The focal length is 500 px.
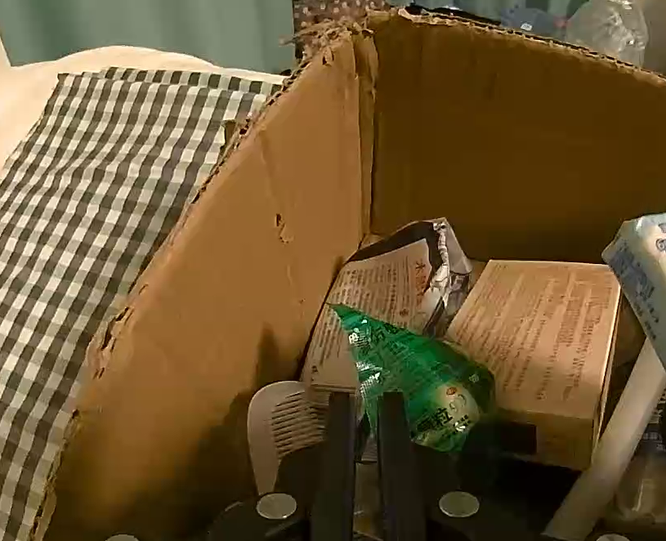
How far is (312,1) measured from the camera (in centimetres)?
129.9

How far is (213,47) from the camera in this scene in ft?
2.816

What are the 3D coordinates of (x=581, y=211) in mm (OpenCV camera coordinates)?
(117, -29, 217)

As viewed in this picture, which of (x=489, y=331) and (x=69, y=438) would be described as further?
(x=489, y=331)

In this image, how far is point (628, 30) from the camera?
1056 mm

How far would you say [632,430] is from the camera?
16.4cm

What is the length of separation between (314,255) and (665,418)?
0.498 ft

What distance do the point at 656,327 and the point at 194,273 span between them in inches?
4.68

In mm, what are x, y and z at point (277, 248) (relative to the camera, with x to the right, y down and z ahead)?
(-20, -8, 178)

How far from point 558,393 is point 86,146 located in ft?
1.190

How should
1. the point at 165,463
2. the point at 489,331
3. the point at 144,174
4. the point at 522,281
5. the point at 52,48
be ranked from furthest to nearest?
the point at 52,48
the point at 144,174
the point at 522,281
the point at 489,331
the point at 165,463

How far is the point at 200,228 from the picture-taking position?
0.127 metres

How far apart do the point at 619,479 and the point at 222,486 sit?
0.150 meters

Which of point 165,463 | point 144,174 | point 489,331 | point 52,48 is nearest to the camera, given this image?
point 165,463

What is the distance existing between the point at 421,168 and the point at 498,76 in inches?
2.52

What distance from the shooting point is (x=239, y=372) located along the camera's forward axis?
0.544 feet

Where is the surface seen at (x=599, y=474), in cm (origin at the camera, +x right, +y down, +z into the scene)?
(9.8, 7.6, 15.7)

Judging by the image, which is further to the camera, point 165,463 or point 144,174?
point 144,174

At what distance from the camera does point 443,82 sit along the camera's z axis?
0.645ft

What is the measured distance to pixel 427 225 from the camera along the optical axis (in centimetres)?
21.4

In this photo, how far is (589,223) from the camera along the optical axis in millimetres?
220

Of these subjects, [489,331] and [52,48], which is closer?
[489,331]

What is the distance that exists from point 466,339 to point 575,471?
0.070 m
